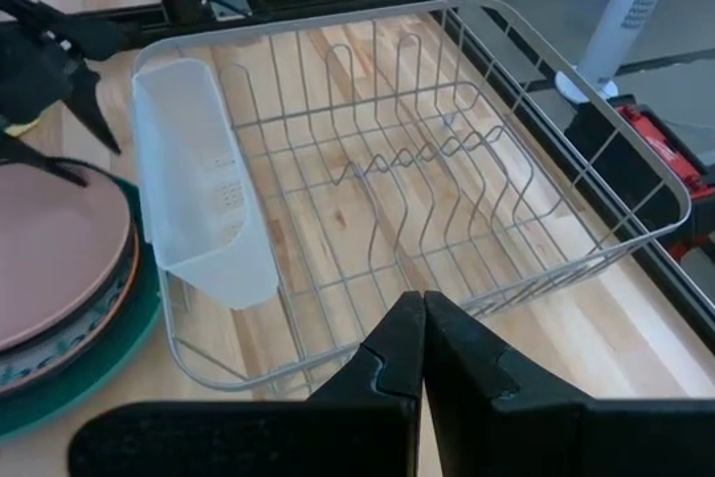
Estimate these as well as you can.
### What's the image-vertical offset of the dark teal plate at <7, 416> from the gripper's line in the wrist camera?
down by 0.171 m

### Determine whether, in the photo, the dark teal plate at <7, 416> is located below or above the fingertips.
below

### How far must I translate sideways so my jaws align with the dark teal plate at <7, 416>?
left by 0.283 m

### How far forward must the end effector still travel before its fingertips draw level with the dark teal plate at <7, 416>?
0.141 m

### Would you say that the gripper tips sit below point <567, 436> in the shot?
no

